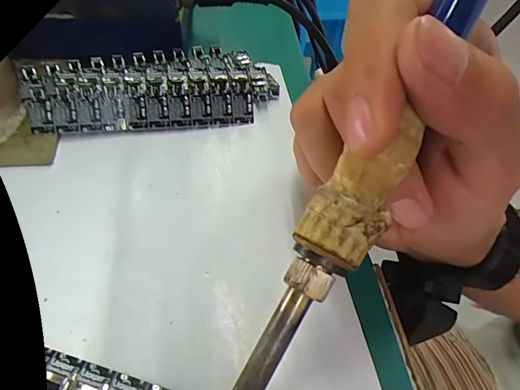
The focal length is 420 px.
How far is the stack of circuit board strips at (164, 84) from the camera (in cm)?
22.7
